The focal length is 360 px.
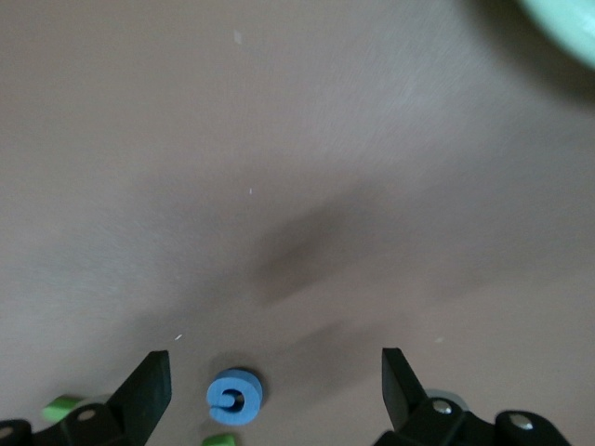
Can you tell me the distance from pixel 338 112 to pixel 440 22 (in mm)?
62

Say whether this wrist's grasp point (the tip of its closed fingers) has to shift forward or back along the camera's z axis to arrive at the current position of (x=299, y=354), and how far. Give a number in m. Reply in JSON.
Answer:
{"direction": "forward", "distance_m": 0.041}

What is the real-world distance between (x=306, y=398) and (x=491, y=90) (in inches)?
7.56

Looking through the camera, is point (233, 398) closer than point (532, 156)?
No

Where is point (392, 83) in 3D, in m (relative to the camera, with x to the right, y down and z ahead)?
(0.045, -0.068, 0.173)

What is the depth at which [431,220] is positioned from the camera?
185 millimetres

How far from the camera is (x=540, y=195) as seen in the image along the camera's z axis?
18.0 cm

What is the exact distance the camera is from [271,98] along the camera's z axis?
178 millimetres

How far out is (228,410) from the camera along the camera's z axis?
0.206 meters

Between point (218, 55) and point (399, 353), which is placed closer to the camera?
point (399, 353)

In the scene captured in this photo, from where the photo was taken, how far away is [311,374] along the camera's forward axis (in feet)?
0.679

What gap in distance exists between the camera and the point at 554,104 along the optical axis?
0.557 feet

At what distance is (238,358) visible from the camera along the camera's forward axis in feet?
0.681

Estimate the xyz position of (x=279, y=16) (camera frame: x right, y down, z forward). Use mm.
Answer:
(-10, -99, 170)

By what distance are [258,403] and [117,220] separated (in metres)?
0.128

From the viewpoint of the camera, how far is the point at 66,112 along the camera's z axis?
0.605 feet

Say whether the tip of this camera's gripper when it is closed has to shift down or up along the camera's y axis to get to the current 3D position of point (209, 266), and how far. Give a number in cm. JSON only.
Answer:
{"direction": "up", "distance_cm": 3.7}

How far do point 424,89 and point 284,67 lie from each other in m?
0.069

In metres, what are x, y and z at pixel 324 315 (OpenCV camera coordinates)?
(0.014, 0.050, 0.199)

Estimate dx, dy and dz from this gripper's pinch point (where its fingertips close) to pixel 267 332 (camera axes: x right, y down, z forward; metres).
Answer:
(-0.008, 0.001, 0.039)

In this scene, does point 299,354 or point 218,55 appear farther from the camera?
point 299,354

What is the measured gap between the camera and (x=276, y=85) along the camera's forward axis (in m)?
0.176

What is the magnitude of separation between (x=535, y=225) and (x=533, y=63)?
78 mm

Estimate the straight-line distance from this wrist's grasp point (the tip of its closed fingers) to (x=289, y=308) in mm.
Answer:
38

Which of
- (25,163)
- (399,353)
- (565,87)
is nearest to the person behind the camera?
(399,353)

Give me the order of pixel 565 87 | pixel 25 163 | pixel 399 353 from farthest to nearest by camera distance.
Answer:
pixel 25 163 → pixel 565 87 → pixel 399 353

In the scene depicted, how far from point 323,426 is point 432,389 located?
0.068 m
